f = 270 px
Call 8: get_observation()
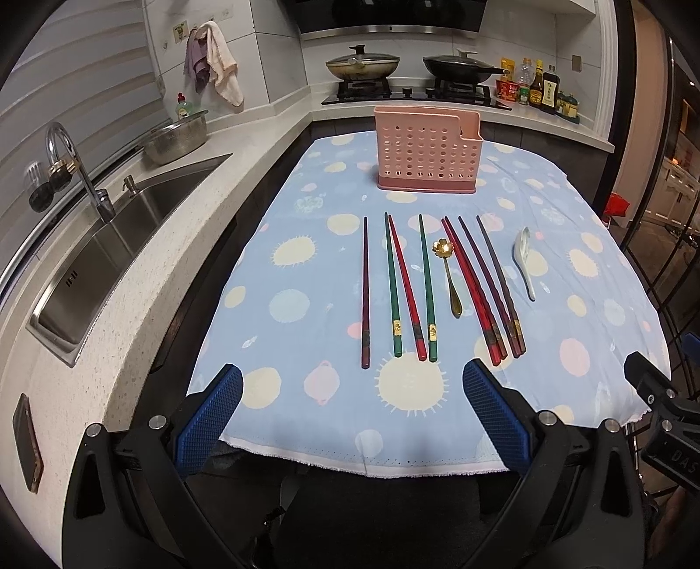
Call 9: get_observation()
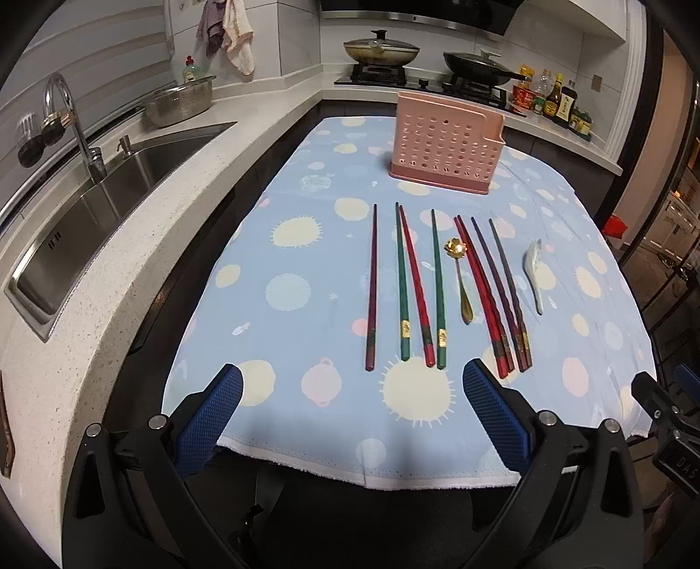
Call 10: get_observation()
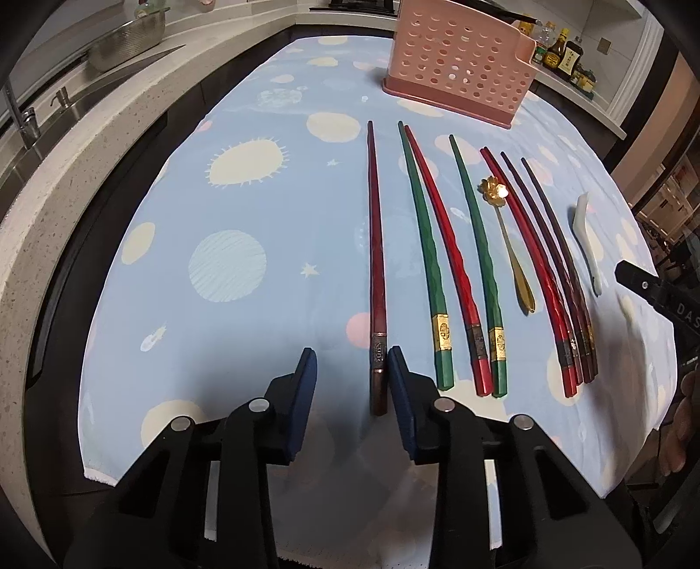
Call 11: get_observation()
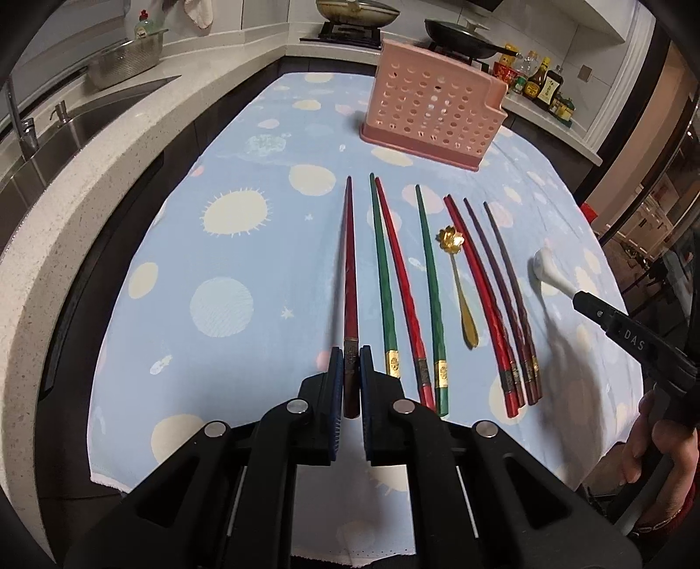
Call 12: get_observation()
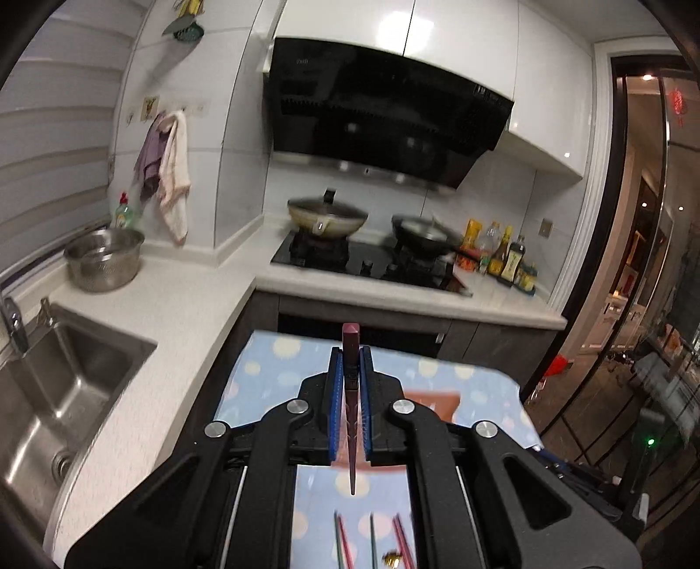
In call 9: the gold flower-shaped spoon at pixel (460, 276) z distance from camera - 30 cm
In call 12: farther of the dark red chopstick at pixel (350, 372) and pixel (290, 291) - pixel (290, 291)
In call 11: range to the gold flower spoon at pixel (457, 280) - 23 cm
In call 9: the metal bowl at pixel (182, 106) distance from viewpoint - 55 cm
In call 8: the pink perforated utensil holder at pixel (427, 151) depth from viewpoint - 39 cm
